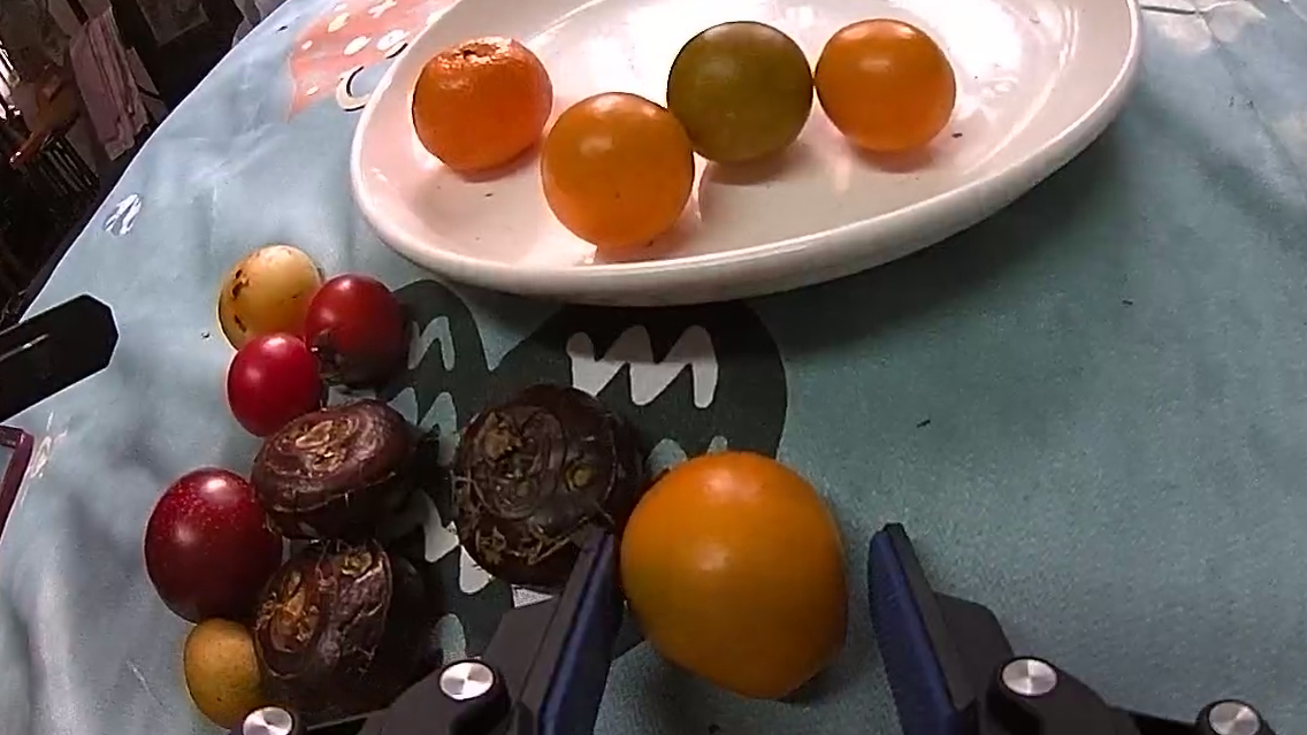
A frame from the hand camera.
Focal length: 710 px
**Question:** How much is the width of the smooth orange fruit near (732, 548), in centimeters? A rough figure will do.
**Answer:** My estimate is 4 cm.

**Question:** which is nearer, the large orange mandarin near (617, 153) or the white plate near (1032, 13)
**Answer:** That's the large orange mandarin.

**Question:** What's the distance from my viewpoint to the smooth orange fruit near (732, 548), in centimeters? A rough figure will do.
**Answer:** It's roughly 10 cm from the lens.

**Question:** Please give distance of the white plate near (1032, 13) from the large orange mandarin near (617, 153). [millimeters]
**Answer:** Somewhere around 157 mm.

